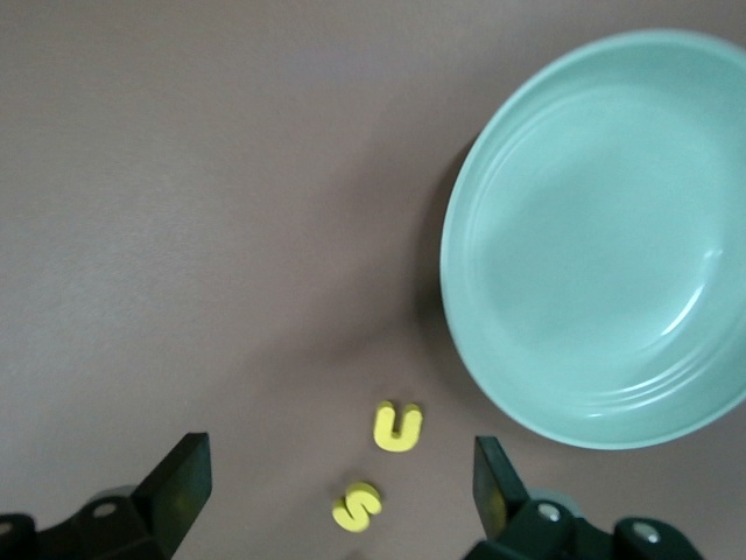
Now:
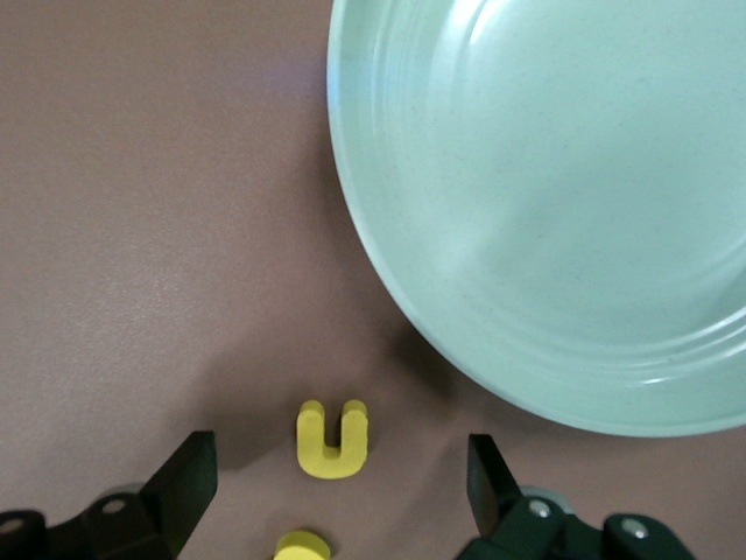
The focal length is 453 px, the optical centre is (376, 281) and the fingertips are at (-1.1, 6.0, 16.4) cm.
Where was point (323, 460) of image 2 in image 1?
[389, 439]
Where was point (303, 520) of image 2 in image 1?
[367, 476]
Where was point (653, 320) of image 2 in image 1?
[601, 377]
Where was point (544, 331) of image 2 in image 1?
[536, 377]
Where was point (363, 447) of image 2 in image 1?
[416, 434]
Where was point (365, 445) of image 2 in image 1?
[418, 433]
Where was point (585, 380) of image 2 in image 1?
[559, 411]
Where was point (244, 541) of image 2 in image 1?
[325, 485]
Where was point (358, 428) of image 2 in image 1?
[415, 422]
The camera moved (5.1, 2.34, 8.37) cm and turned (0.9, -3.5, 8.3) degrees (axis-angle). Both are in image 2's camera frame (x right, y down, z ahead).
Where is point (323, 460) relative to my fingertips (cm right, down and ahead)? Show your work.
In image 1: (389, 439)
Lens distortion: small
Without the rotation = (389, 439) rotated by (-0.9, 3.5, -8.3) degrees = (440, 442)
Disparity in x = 440 − 323 = 117 px
Pixels from centre = 440 − 376 = 64 px
Depth = (focal length × move right − pixels from centre × move ahead) / disparity = (453 × 5.1 − 64 × 8.37) / 117 = (2310.3 − 535.68) / 117 = 1774.62 / 117 = 15.2 cm
Right of the camera = (x − centre x) × depth / focal length = (323 − 376) × 15.2 / 453 = -1.8 cm
Down from the camera = (y − centre y) × depth / focal length = (460 − 281) × 15.2 / 453 = 6.0 cm
From the fingertips = (right, down, depth) − fingertips = (-1.8, 6.0, 15.2) − (-1.1, 6.0, 16.4) = (-0.7, 0.0, -1.2) cm
Between the fingers? yes
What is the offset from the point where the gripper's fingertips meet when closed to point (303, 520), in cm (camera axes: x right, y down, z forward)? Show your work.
In image 1: (367, 476)
Lens distortion: small
Without the rotation = (367, 476) rotated by (-0.9, 3.5, -8.3) degrees = (424, 482)
Disparity in x = 424 − 303 = 121 px
Pixels from centre = 424 − 376 = 48 px
Depth = (focal length × move right − pixels from centre × move ahead) / disparity = (453 × 5.1 − 48 × 8.37) / 121 = (2310.3 − 401.76) / 121 = 1908.54 / 121 = 15.8 cm
Right of the camera = (x − centre x) × depth / focal length = (303 − 376) × 15.8 / 453 = -2.5 cm
Down from the camera = (y − centre y) × depth / focal length = (520 − 281) × 15.8 / 453 = 8.3 cm
From the fingertips = (right, down, depth) − fingertips = (-2.5, 8.3, 15.8) − (-1.1, 6.0, 16.4) = (-1.4, 2.3, -0.6) cm
Between the fingers? no
